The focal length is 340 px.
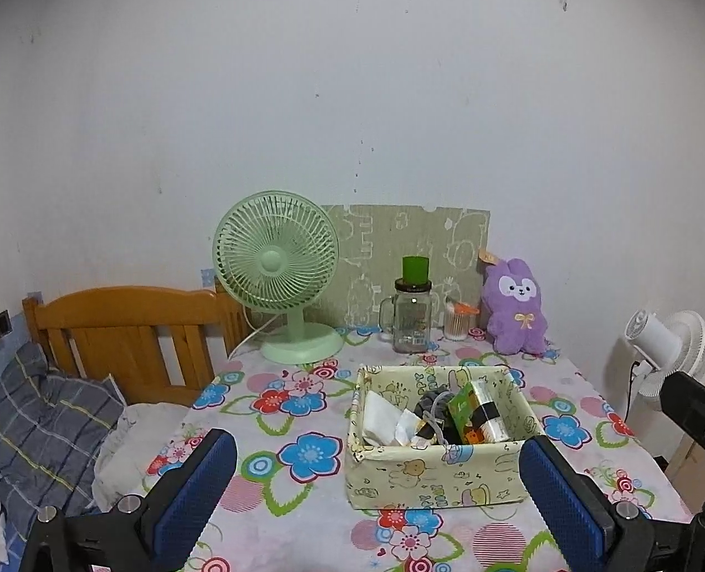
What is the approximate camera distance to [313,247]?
0.54 m

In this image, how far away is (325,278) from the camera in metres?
0.58

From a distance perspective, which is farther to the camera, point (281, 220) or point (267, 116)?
point (267, 116)

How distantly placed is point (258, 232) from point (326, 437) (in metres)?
0.32

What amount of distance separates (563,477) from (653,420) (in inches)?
54.03

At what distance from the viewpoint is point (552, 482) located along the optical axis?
0.07 meters

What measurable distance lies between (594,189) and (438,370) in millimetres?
663

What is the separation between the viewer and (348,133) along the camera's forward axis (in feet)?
2.27

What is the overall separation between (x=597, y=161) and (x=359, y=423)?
0.82 metres

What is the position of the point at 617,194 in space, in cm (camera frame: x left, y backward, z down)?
(-66.8, -66.4, -26.7)

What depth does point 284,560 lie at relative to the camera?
241 millimetres

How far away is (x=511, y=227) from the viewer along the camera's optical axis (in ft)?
2.36

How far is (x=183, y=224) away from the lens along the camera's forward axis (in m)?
0.76

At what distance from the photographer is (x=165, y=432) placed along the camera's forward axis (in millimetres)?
534

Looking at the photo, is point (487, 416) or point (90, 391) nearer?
point (487, 416)

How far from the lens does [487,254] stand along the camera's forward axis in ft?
2.38

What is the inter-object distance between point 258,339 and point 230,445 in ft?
2.19

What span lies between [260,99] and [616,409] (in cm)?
136.3

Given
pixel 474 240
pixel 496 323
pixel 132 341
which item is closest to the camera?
pixel 496 323

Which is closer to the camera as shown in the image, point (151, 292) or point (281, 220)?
point (281, 220)

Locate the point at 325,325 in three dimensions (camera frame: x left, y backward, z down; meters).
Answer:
(0.061, -0.758, 0.087)

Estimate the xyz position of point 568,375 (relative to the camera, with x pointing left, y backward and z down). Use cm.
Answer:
(-41.2, -54.1, 16.0)

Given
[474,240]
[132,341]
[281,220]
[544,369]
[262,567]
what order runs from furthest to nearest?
[132,341] > [474,240] > [544,369] > [281,220] > [262,567]
